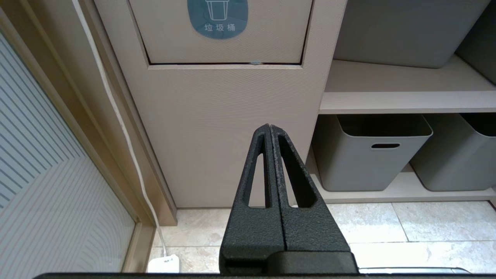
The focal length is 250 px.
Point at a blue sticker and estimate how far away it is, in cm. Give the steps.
Pixel: (217, 16)
Edge pixels: (190, 19), (247, 19)
Span in pixels = 247 - 190 = 57 px
Real span ~ 9.6 cm
Distance = focal length * real span / span in pixels = 250 * 9.6 / 57 = 42.1 cm
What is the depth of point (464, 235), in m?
0.84
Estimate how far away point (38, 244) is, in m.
0.40
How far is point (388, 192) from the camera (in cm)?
91.3
